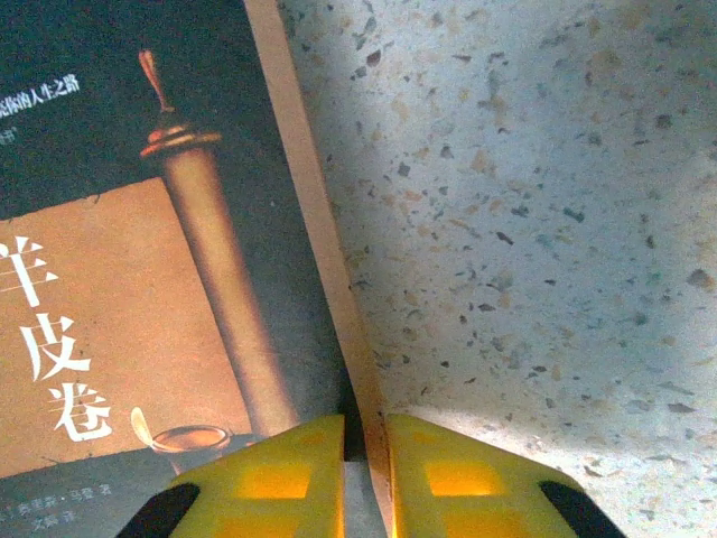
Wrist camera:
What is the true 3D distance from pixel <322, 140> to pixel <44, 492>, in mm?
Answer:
roughly 117 mm
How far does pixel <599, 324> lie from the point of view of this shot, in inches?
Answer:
It's about 3.0 in away.
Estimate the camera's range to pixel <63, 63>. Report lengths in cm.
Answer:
It's about 8.0 cm away.
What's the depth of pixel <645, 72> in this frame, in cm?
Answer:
Roughly 6.2 cm from the viewpoint.
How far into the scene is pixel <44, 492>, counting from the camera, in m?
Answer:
0.115 m from the camera.
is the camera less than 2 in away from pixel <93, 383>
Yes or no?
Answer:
No
